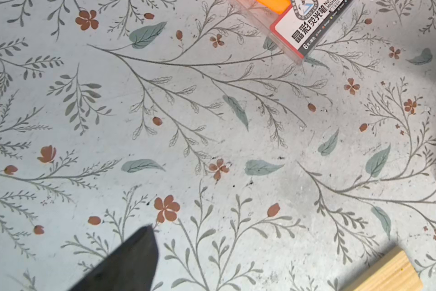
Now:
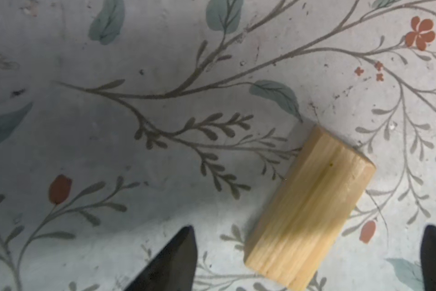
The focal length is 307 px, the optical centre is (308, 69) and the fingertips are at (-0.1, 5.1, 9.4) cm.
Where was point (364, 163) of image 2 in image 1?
[417, 279]
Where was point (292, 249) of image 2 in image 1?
out of view
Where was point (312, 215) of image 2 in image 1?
out of view
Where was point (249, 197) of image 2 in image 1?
[349, 266]
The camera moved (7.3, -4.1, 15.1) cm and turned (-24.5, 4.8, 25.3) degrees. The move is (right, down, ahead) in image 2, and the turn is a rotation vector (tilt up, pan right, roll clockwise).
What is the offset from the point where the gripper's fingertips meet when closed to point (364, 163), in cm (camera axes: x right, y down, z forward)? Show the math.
Match in image 1: (417, 279)
Lens distortion: small, but non-square pixels can throw off triangulation
Depth by eye: about 13.0 cm
Right of the camera: about 2.4 cm
Down from the camera: about 3.7 cm
Offset = (right, down, depth) - fingertips = (2.4, 3.7, 13.0) - (-0.1, 5.1, 9.4) = (2.5, -1.4, 3.6) cm
Between the fingers? no
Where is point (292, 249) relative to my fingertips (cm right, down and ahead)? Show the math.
Match in image 1: out of view, so can't triangulate
Depth by eye: about 12.7 cm
Right of the camera: about -0.7 cm
Down from the camera: about 7.0 cm
Offset = (right, down, depth) - fingertips = (-0.7, 7.0, 12.7) - (-0.1, 5.1, 9.4) = (-0.6, 1.9, 3.3) cm
Between the fingers? no
